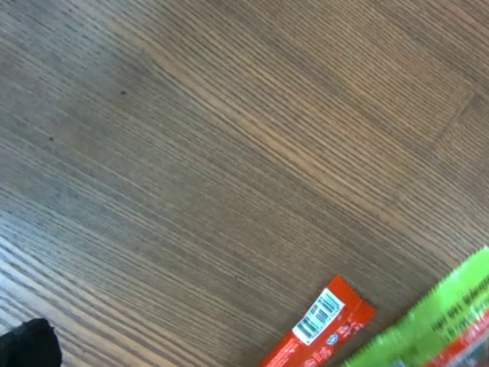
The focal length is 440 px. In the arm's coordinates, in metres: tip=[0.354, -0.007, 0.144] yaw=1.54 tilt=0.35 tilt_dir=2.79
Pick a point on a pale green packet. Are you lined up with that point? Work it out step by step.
Pale green packet: pixel (402, 362)
Going straight down, the gripper lands at: (246, 213)
Error right in the image ≈ 0.099 m
Error up in the image ≈ -0.096 m
Image right, in the arm's axes = (cos(yaw), sin(yaw)) = (cos(1.54), sin(1.54)) = (0.031, 1.000)
Image up, in the arm's axes = (-sin(yaw), cos(yaw)) = (-1.000, 0.031)
Move = error right * image right + error up * image up = 0.099 * (0.031, 1.000) + (-0.096) * (-1.000, 0.031) = (0.099, 0.096) m
Goal = tip + move = (0.354, -0.007) + (0.099, 0.096) = (0.453, 0.089) m
Length of the move = sqrt(0.099^2 + 0.096^2) = 0.138 m
Lined up (within 0.02 m)? 0.138 >= 0.02, so no
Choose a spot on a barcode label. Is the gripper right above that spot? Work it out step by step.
Barcode label: pixel (324, 310)
Going straight down, the gripper lands at: (246, 213)
Error right in the image ≈ 0.047 m
Error up in the image ≈ -0.058 m
Image right, in the arm's axes = (cos(yaw), sin(yaw)) = (cos(1.54), sin(1.54)) = (0.031, 1.000)
Image up, in the arm's axes = (-sin(yaw), cos(yaw)) = (-1.000, 0.031)
Move = error right * image right + error up * image up = 0.047 * (0.031, 1.000) + (-0.058) * (-1.000, 0.031) = (0.059, 0.045) m
Goal = tip + move = (0.354, -0.007) + (0.059, 0.045) = (0.413, 0.038) m
Length of the move = sqrt(0.059^2 + 0.045^2) = 0.074 m
Lined up (within 0.02 m)? 0.074 >= 0.02, so no
